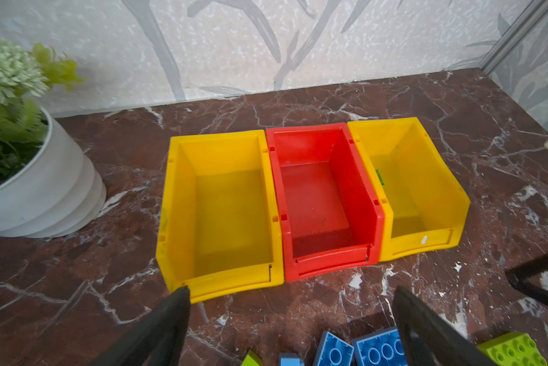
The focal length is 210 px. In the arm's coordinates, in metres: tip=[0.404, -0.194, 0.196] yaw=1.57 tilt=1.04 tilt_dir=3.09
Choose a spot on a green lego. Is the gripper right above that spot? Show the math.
Green lego: pixel (512, 349)
Spot straight below the gripper: (276, 315)
Gap right in the picture ~ 0.276 m
Gap up in the picture ~ -0.035 m
Picture right, in the arm's axes = (cos(yaw), sin(yaw)) = (cos(1.57), sin(1.57)) = (0.001, 1.000)
Picture up, in the arm's axes = (-sin(yaw), cos(yaw)) = (-1.000, 0.001)
Move = gap right * picture right + gap up * picture up = 0.276 * (0.001, 1.000) + (-0.035) * (-1.000, 0.001) = (0.035, 0.276) m
Goal = tip + move = (0.404, -0.194) + (0.035, 0.276) = (0.439, 0.082) m
Distance to move = sqrt(0.035**2 + 0.276**2) = 0.278 m
Lined up (within 0.02 m)? 0.278 >= 0.02, so no
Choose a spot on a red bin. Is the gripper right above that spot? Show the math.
Red bin: pixel (329, 209)
Spot straight below the gripper: (276, 315)
Gap right in the picture ~ 0.078 m
Gap up in the picture ~ 0.131 m
Picture right, in the arm's axes = (cos(yaw), sin(yaw)) = (cos(1.57), sin(1.57)) = (0.001, 1.000)
Picture up, in the arm's axes = (-sin(yaw), cos(yaw)) = (-1.000, 0.001)
Move = gap right * picture right + gap up * picture up = 0.078 * (0.001, 1.000) + 0.131 * (-1.000, 0.001) = (-0.131, 0.078) m
Goal = tip + move = (0.404, -0.194) + (-0.131, 0.078) = (0.273, -0.116) m
Distance to move = sqrt((-0.131)**2 + 0.078**2) = 0.152 m
Lined up (within 0.02 m)? 0.152 >= 0.02, so no
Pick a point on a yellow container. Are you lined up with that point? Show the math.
Yellow container: pixel (220, 234)
Spot straight below the gripper: (276, 315)
Gap right in the picture ~ -0.081 m
Gap up in the picture ~ 0.090 m
Picture right, in the arm's axes = (cos(yaw), sin(yaw)) = (cos(1.57), sin(1.57)) = (0.001, 1.000)
Picture up, in the arm's axes = (-sin(yaw), cos(yaw)) = (-1.000, 0.001)
Move = gap right * picture right + gap up * picture up = -0.081 * (0.001, 1.000) + 0.090 * (-1.000, 0.001) = (-0.090, -0.081) m
Goal = tip + move = (0.404, -0.194) + (-0.090, -0.081) = (0.314, -0.275) m
Distance to move = sqrt((-0.090)**2 + (-0.081)**2) = 0.121 m
Lined up (within 0.02 m)? 0.121 >= 0.02, so no
